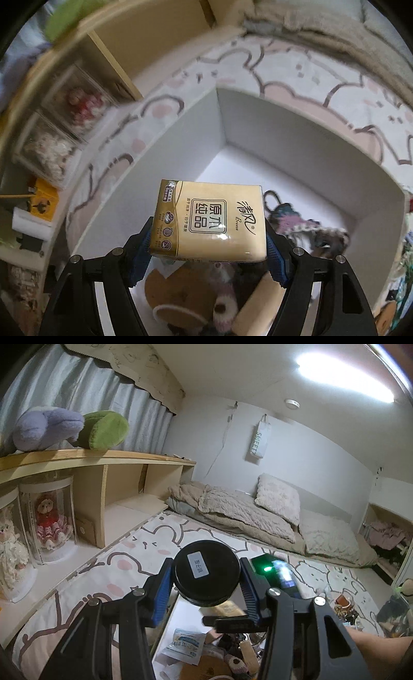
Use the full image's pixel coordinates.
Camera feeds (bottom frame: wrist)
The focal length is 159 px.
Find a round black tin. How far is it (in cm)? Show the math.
Location: (207, 572)
Opposite edges: (173, 573), (240, 573)
Span in the image = 240 - 173 = 67 px
Real span ≈ 4.6 cm
Distance from the camera = focal length · real span / span in the image = 159 · 4.6 / 67 = 10.9 cm
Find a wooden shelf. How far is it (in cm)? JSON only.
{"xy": [103, 465], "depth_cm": 31.5}
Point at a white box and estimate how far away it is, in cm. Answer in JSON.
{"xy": [176, 623], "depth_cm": 30.1}
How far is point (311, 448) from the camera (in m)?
1.06
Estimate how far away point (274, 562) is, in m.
0.19
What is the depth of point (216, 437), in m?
1.19
